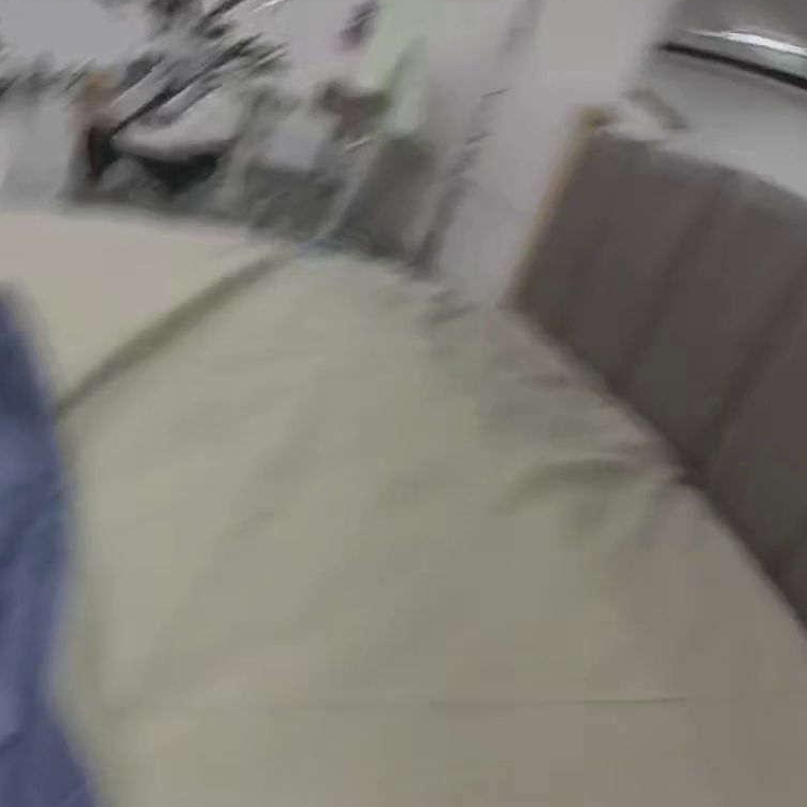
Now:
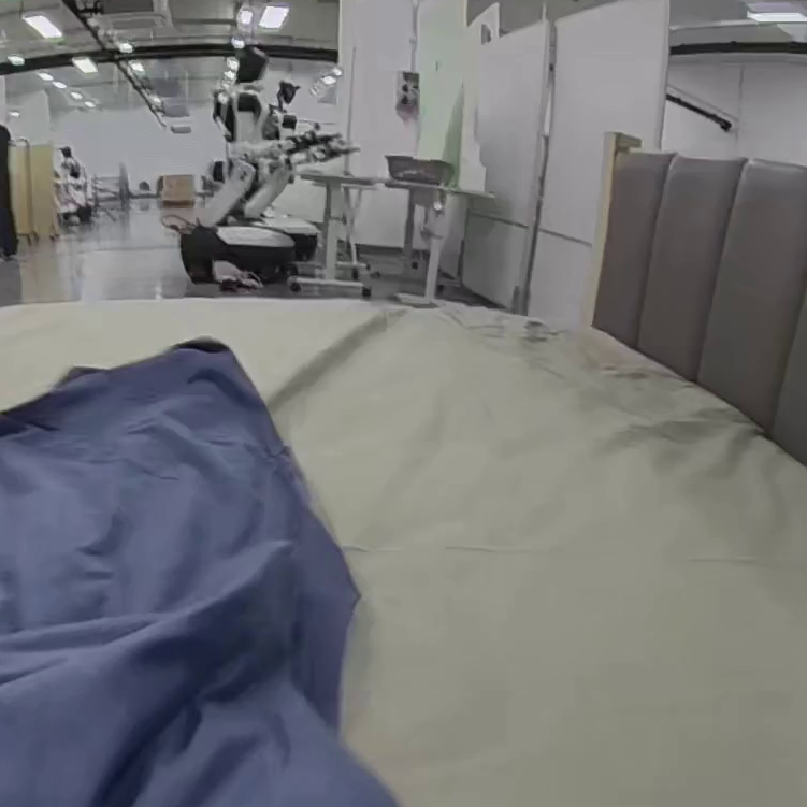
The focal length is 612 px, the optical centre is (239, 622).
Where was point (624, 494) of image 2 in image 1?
[531, 584]
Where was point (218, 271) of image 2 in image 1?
[113, 172]
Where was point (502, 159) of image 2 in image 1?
[441, 106]
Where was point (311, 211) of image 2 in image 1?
[226, 123]
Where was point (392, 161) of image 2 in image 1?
[326, 86]
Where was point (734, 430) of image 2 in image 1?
[658, 475]
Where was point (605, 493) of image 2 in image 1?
[507, 583]
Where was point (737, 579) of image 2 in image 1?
[651, 732]
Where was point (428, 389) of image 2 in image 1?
[300, 381]
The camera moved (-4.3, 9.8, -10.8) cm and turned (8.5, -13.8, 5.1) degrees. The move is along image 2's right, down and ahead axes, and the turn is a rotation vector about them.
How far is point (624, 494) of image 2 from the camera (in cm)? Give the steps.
Same point in image 1: (531, 584)
Lens distortion: too large to triangulate
Depth ≈ 38.4 cm
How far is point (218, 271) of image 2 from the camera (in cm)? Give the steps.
Same point in image 1: (113, 172)
Lens distortion: too large to triangulate
Depth ≈ 339.6 cm
